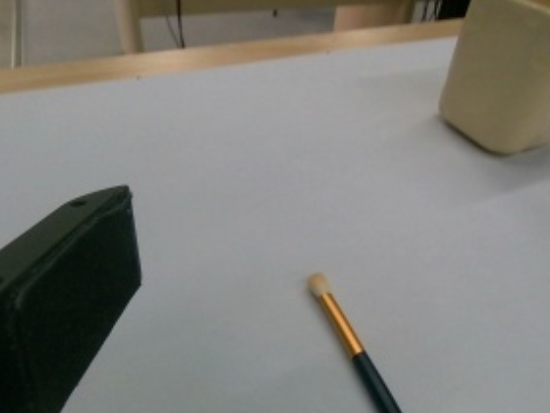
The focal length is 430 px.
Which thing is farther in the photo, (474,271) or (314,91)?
(314,91)

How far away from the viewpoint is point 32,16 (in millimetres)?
2405

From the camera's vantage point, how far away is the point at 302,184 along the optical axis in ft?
0.953

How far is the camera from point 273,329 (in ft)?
0.684

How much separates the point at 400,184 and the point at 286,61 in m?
0.211

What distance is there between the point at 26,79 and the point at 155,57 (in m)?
0.127

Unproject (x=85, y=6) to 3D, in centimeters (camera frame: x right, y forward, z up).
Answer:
(-112.9, 257.1, 119.3)

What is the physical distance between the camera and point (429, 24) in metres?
0.615

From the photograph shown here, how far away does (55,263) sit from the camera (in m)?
0.068

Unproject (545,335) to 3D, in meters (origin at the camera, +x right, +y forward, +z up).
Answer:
(0.139, 0.209, -0.066)

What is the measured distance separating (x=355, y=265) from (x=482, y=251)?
0.267 feet

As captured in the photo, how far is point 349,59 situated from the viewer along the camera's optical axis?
17.74 inches

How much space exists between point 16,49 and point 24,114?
6.991 feet

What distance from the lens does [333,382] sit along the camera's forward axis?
0.190 meters

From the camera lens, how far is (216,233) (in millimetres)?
253

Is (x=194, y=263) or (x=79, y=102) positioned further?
(x=79, y=102)

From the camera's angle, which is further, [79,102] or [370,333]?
[79,102]

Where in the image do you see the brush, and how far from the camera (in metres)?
(357, 347), 0.194 metres
